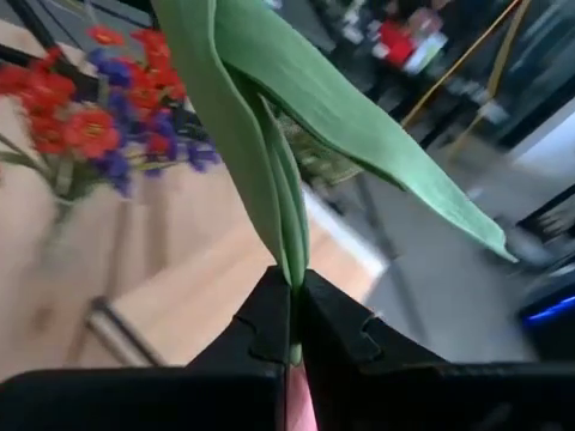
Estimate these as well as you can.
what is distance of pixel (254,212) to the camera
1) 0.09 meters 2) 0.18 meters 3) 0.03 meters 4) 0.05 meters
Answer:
1
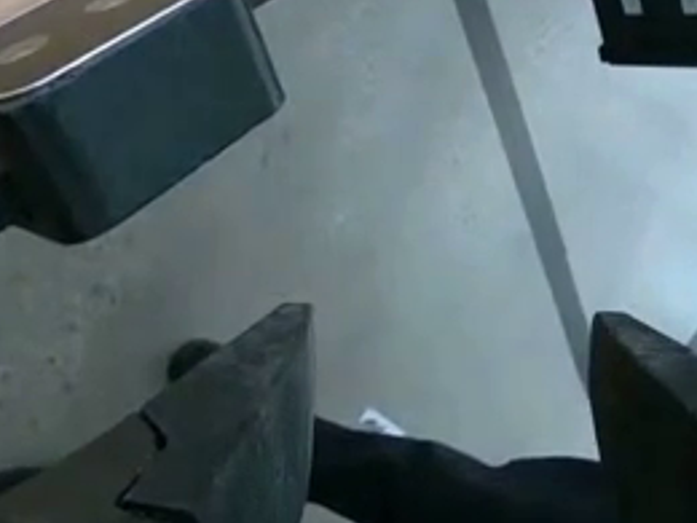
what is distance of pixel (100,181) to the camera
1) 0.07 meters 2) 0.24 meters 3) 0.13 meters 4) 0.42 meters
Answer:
3
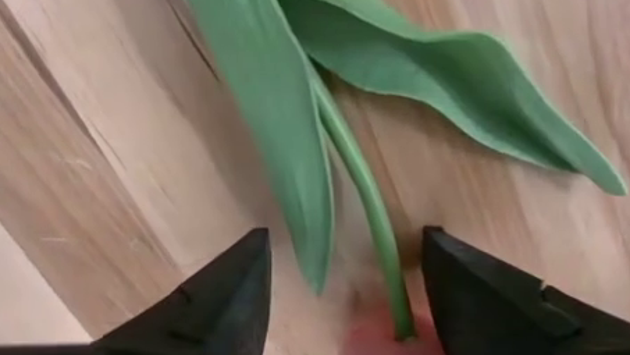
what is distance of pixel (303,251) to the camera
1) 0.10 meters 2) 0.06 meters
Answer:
1
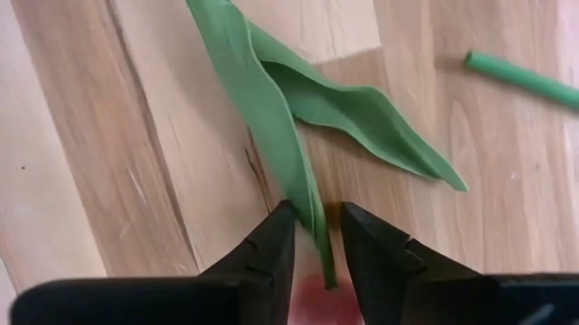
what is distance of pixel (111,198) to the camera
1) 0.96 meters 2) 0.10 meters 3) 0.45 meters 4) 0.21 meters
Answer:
2
